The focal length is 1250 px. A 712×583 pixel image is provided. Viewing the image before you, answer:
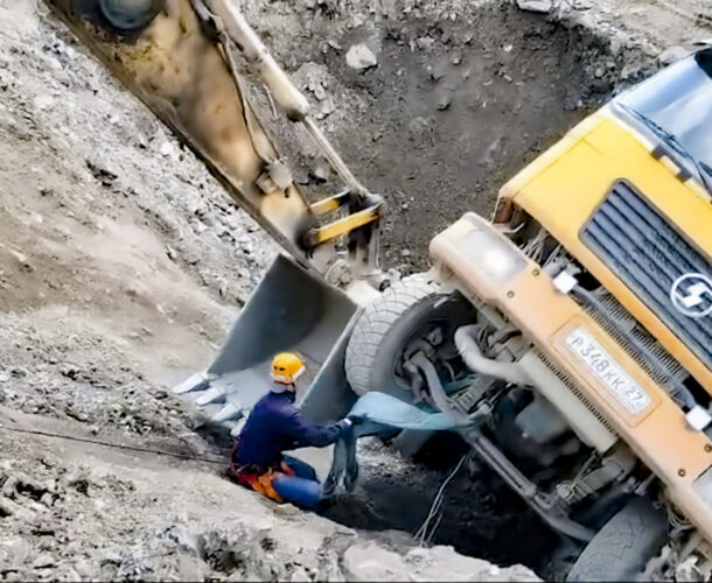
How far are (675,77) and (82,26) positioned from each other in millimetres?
2892

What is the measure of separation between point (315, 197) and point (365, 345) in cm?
474

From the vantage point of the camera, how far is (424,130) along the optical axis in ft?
39.0

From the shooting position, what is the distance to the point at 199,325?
8.30m

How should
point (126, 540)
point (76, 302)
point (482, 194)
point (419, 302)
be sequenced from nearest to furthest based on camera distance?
point (126, 540), point (419, 302), point (76, 302), point (482, 194)

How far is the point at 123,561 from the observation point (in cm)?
498

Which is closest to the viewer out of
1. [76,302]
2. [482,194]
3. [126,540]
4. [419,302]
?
[126,540]

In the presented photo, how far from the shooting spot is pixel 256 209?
6.58 meters

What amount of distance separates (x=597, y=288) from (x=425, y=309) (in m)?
0.93

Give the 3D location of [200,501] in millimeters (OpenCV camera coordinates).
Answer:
(-712, 963, 5719)

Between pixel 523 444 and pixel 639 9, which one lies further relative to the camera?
pixel 639 9

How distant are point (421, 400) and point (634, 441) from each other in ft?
4.32

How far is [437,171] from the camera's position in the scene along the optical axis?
38.2ft

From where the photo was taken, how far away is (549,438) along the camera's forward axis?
5754 millimetres

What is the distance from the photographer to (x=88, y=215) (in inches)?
344

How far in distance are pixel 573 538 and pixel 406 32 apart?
7486 millimetres

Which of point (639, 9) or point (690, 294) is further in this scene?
point (639, 9)

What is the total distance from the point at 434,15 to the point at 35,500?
7698 millimetres

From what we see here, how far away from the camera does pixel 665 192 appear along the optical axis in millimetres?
5703

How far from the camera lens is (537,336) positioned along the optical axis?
5488mm

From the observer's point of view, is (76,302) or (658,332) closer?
(658,332)

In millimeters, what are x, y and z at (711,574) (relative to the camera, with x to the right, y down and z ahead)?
(1492, 1188, 5254)

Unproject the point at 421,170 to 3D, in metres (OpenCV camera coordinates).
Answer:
(0.61, -1.13, 11.66)
